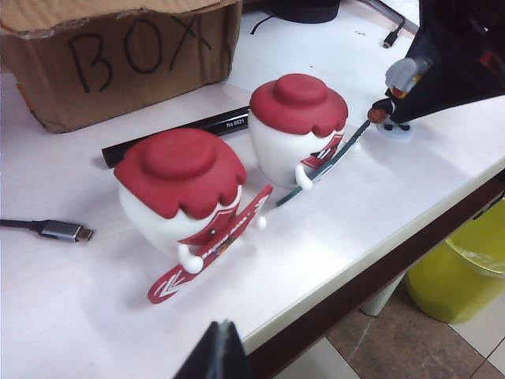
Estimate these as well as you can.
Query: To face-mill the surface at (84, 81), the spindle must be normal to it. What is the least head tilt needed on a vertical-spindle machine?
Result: About 87°
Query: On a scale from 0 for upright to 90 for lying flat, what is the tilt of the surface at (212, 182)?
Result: About 61°
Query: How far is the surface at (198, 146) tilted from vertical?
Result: About 89°
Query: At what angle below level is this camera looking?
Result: About 45°
